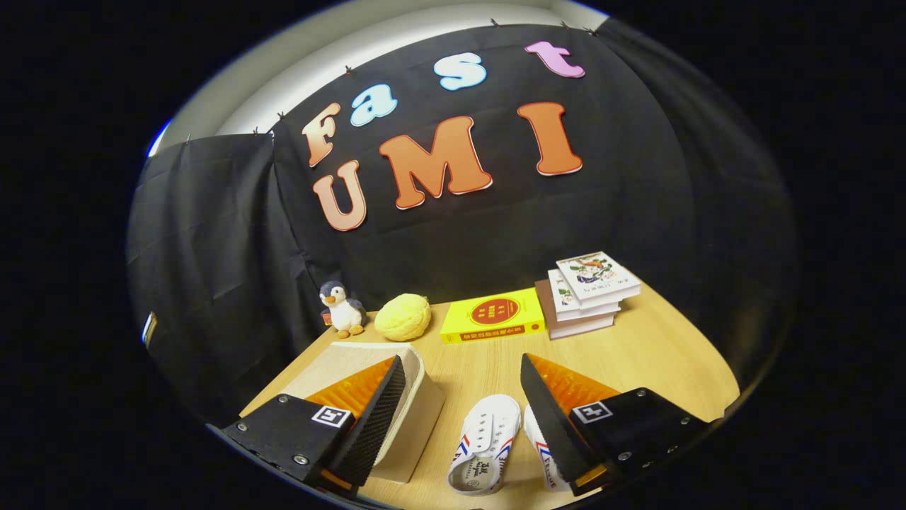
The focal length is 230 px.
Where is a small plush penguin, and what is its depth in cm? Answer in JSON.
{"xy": [342, 309], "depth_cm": 71.9}
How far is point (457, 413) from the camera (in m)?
0.331
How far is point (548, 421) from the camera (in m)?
0.077
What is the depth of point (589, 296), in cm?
44.4
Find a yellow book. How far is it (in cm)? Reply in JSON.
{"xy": [494, 315], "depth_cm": 57.6}
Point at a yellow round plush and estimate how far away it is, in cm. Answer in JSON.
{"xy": [403, 316], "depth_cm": 59.3}
